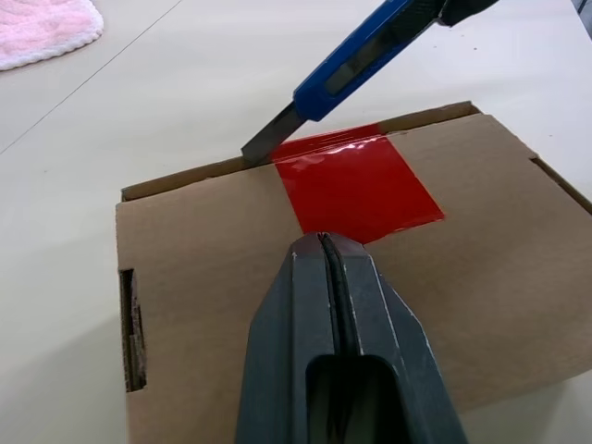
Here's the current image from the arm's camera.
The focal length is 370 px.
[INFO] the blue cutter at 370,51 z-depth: 11 centimeters
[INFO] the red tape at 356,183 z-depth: 13 centimeters
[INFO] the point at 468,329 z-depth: 9 centimeters
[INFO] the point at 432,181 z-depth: 13 centimeters
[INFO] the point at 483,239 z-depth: 11 centimeters
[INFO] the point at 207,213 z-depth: 12 centimeters
